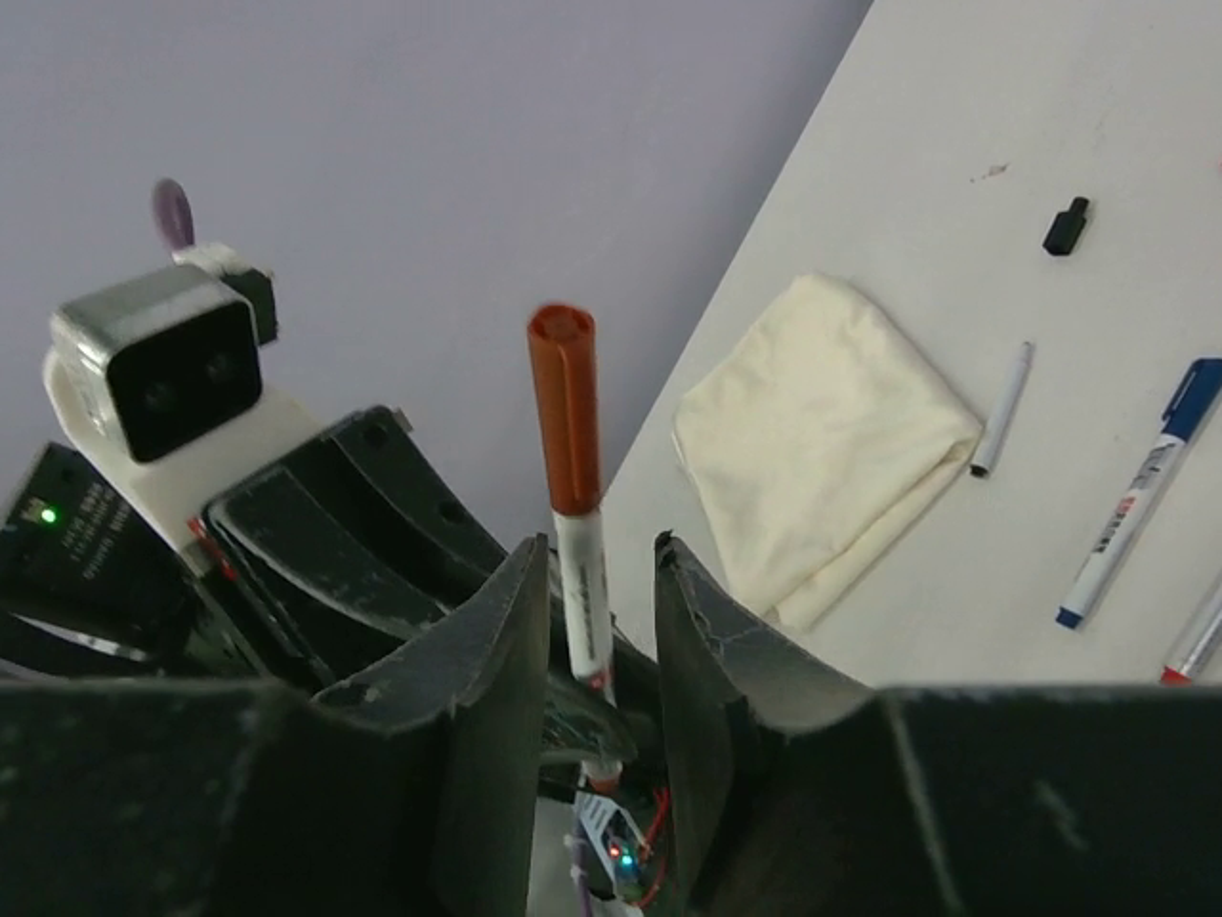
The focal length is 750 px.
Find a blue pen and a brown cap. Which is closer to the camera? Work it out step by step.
Blue pen: pixel (1190, 405), depth ~ 33.4 cm
Brown cap: pixel (562, 329), depth ~ 12.7 cm
Depths: 12.7 < 33.4
Closer to the camera: brown cap
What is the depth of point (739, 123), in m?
0.765
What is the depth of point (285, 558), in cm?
18.7
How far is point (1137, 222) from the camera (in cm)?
40.2
